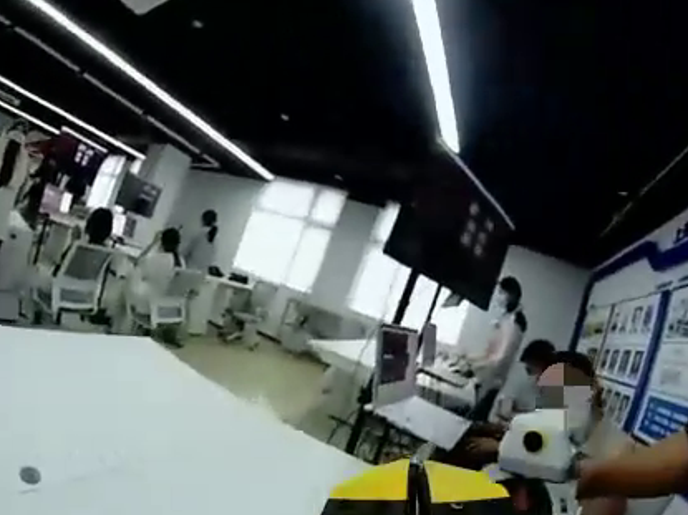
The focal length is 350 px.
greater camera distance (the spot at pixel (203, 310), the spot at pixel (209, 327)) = The spot at pixel (209, 327).
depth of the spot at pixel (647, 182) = 2.09 m.
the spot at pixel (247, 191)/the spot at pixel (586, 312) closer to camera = The spot at pixel (586, 312).
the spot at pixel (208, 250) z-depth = 3.55 m.
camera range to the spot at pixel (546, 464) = 0.24 m.
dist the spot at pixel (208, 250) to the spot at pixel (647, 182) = 4.24 m.
